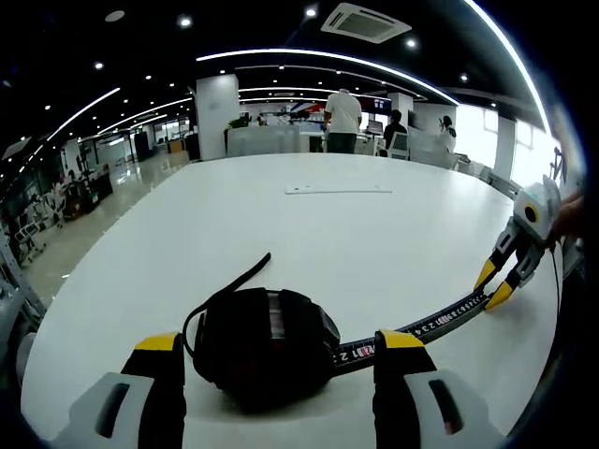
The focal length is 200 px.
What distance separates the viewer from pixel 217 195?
0.463 m

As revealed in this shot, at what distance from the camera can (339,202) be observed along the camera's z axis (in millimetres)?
412

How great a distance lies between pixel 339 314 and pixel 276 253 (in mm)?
121

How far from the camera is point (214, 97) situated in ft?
13.893

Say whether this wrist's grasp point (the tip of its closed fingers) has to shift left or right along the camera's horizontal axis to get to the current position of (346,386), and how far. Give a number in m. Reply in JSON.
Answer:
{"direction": "right", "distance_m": 0.041}

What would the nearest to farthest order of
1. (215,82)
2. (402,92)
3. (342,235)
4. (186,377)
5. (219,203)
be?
(186,377) → (342,235) → (219,203) → (215,82) → (402,92)

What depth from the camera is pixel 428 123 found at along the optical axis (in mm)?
4502

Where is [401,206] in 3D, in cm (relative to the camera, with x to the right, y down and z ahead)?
(25.8, -7.0, 40.5)

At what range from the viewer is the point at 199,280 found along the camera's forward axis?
222 mm

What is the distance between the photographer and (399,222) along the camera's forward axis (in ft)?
1.123

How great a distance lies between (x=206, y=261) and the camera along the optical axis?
25.2cm

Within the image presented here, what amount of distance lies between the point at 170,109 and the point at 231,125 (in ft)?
10.238

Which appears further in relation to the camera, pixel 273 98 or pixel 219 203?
pixel 273 98

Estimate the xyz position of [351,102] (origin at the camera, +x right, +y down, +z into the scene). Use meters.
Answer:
(0.956, -2.080, 2.454)

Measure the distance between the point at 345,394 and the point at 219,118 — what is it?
19.342 ft

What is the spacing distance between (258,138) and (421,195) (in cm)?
98.0

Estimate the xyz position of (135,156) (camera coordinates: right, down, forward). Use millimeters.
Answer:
(-4632, -2394, 4242)

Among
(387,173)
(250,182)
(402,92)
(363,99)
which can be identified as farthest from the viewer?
(402,92)

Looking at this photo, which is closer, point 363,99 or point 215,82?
point 363,99

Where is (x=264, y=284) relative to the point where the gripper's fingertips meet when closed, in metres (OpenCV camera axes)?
(-0.032, -0.004, 0.103)

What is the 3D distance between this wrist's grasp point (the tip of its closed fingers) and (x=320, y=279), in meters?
0.115

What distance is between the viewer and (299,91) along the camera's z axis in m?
5.304

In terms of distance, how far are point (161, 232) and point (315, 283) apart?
11.58 inches

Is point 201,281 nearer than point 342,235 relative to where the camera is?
Yes

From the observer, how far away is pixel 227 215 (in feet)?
1.194

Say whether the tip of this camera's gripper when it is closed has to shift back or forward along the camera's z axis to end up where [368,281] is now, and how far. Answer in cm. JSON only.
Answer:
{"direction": "forward", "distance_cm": 10.3}

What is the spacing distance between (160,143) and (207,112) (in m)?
2.048
